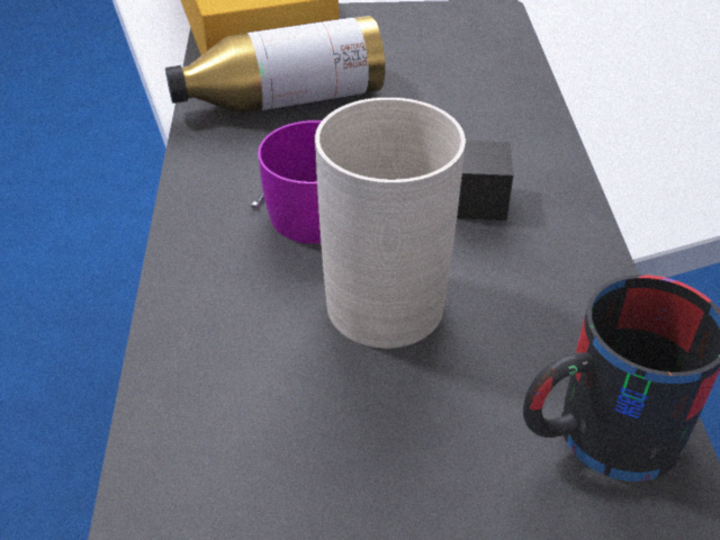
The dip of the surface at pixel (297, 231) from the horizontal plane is 81 degrees.
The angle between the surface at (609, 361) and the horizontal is 89 degrees.
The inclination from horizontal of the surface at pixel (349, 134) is 90 degrees.
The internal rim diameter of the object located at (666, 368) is 66 millimetres.
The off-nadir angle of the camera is 47 degrees.
